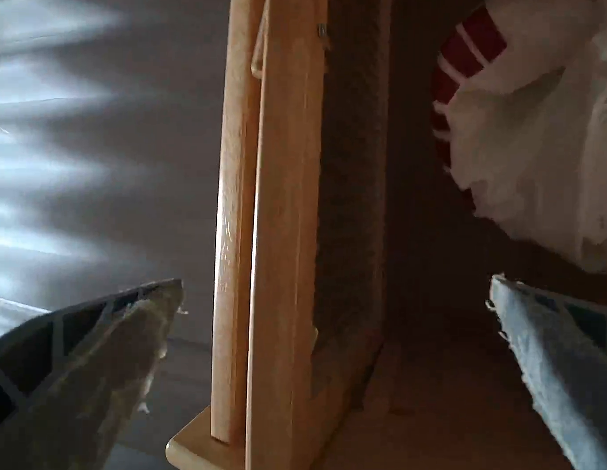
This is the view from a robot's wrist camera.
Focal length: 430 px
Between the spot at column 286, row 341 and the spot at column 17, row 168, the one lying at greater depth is the spot at column 17, row 168.
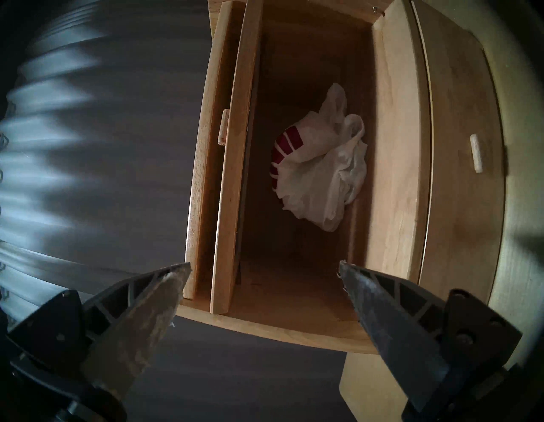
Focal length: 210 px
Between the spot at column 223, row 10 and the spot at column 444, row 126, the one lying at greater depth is the spot at column 223, row 10.
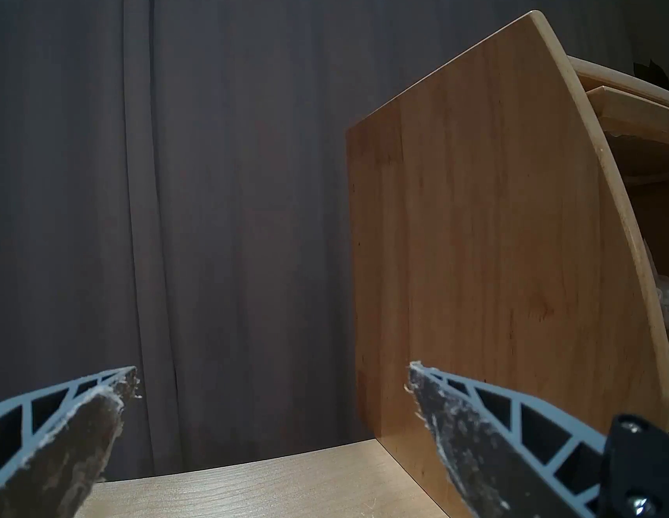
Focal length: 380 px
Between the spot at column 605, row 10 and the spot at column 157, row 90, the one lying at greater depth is the spot at column 605, row 10.
